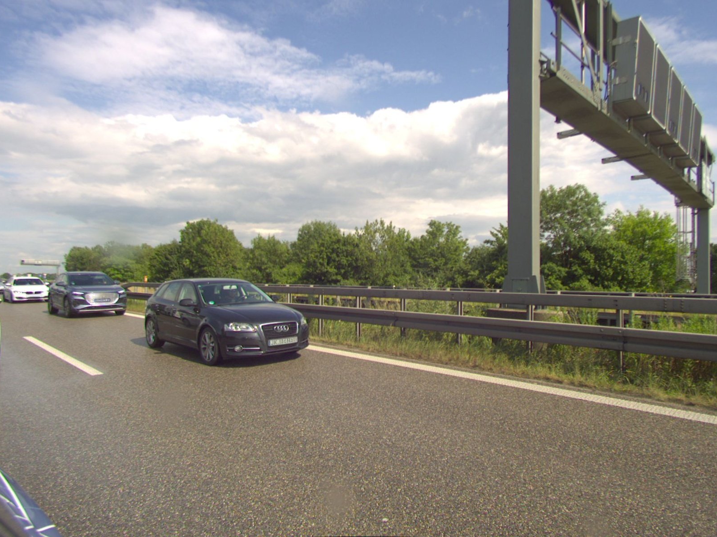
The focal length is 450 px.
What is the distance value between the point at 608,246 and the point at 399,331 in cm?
2735

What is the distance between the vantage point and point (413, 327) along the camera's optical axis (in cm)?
833

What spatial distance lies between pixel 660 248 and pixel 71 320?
130ft

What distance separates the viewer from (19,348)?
9378 mm

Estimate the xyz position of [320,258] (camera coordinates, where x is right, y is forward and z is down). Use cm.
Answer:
(-400, 4741, -105)

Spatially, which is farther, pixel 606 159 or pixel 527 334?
pixel 606 159

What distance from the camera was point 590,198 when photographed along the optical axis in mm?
32329

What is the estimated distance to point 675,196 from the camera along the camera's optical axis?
22.6 m

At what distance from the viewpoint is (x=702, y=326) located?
6109 mm

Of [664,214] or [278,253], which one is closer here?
[664,214]

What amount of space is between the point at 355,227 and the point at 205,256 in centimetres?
3498

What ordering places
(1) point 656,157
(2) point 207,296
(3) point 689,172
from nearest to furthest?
(2) point 207,296, (1) point 656,157, (3) point 689,172

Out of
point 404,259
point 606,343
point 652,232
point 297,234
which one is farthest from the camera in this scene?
point 297,234

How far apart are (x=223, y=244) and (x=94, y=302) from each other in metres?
56.6

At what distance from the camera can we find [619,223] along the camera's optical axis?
3838 cm

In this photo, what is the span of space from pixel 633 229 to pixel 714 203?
1692cm

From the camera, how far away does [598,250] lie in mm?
31260

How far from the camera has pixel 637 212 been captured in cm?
3841

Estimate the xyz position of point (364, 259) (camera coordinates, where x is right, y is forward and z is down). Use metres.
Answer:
(0.59, 46.17, -0.91)

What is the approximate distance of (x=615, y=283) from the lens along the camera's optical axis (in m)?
30.8

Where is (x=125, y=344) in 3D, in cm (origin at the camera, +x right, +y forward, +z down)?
(-494, 954, 157)

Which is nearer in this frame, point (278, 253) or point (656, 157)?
point (656, 157)

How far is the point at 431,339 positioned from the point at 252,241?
175ft
